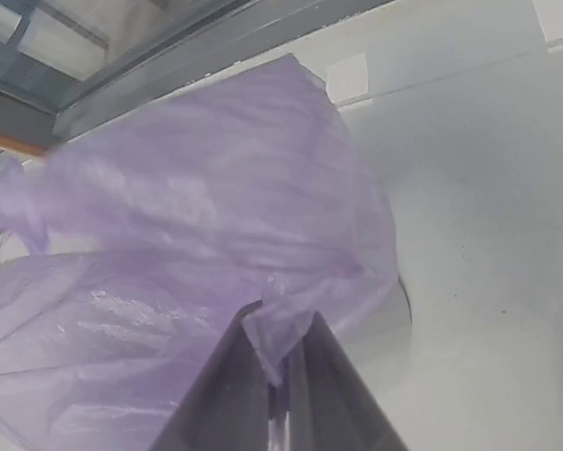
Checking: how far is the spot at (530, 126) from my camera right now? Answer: roughly 321 mm
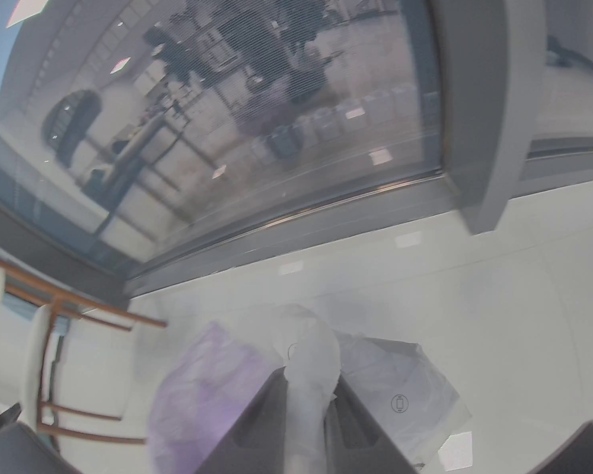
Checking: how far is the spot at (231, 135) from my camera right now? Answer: roughly 415 mm
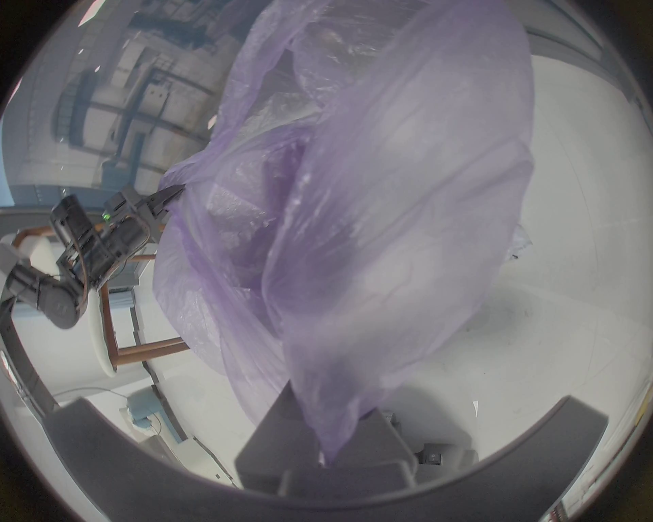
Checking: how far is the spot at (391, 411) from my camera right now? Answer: roughly 311 mm
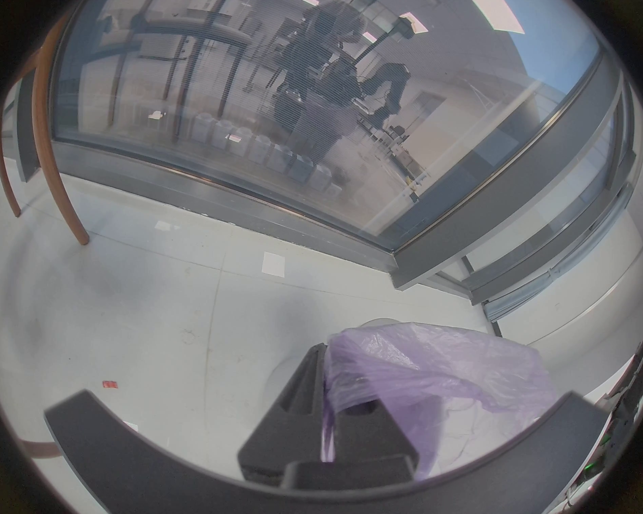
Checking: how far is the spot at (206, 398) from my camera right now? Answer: roughly 217 mm
